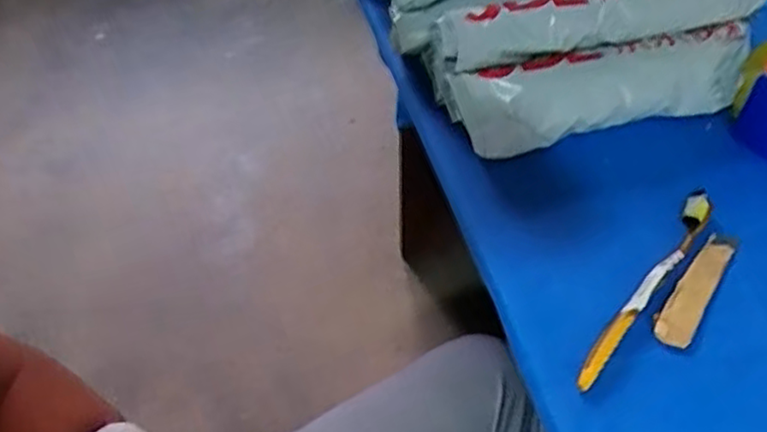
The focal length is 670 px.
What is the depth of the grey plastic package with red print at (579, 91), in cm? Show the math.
Edge pixels: (446, 109), (749, 49)
True span across the line of sight ≈ 25.4 cm
Span in pixels = √((749 − 446)² + (109 − 49)²) = 309 px
Distance = focal length × true span / span in pixels = 670 × 25.4 / 309 = 55.1 cm
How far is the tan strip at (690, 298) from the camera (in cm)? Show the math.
Edge pixels: (720, 235), (664, 345)
True span across the line of sight ≈ 8.4 cm
Span in pixels = √((720 − 664)² + (345 − 235)²) = 123 px
Distance = focal length × true span / span in pixels = 670 × 8.4 / 123 = 45.8 cm
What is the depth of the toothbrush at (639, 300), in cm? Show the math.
Edge pixels: (707, 194), (581, 393)
True span across the line of sight ≈ 16.0 cm
Span in pixels = √((707 − 581)² + (393 − 194)²) = 236 px
Distance = focal length × true span / span in pixels = 670 × 16.0 / 236 = 45.4 cm
